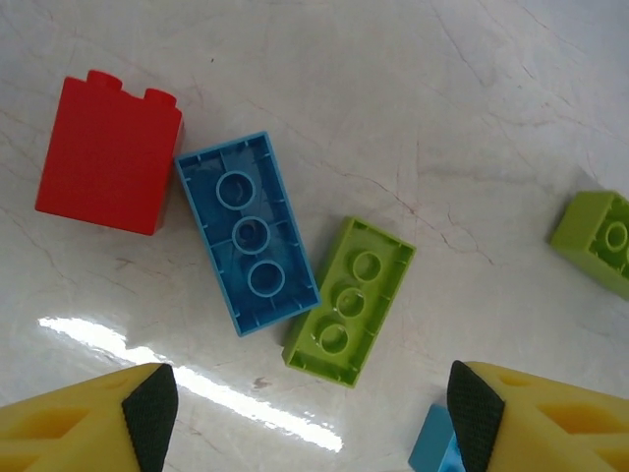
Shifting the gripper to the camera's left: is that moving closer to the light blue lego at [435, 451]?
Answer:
no
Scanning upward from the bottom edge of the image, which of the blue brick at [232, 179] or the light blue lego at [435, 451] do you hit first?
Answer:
the light blue lego
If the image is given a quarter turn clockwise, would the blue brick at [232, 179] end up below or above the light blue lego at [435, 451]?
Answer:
above
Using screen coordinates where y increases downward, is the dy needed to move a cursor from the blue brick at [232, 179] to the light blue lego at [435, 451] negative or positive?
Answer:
positive
